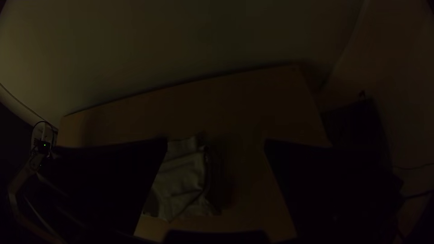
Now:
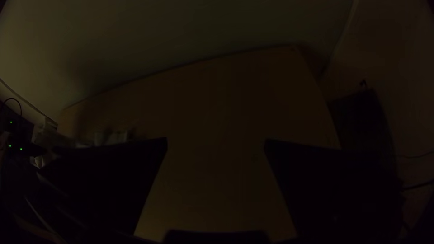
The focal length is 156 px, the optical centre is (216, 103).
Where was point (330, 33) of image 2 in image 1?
[332, 50]
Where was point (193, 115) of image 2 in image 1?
[194, 136]
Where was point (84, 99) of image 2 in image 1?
[84, 108]
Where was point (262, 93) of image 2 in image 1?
[262, 116]
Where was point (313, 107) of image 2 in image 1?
[310, 130]
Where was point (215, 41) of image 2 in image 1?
[216, 59]
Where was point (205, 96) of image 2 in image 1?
[205, 117]
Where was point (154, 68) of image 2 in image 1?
[155, 84]
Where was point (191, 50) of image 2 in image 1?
[192, 68]
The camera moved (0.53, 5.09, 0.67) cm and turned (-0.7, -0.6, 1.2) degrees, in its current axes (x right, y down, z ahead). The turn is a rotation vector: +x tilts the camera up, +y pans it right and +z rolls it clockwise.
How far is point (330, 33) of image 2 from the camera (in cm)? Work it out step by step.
Match in image 1: (332, 50)
Lens distortion: too large to triangulate
Estimated depth ~ 43.5 cm
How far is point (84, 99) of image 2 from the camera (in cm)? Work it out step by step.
Match in image 1: (84, 108)
Lens distortion: too large to triangulate
Estimated depth ~ 55.3 cm
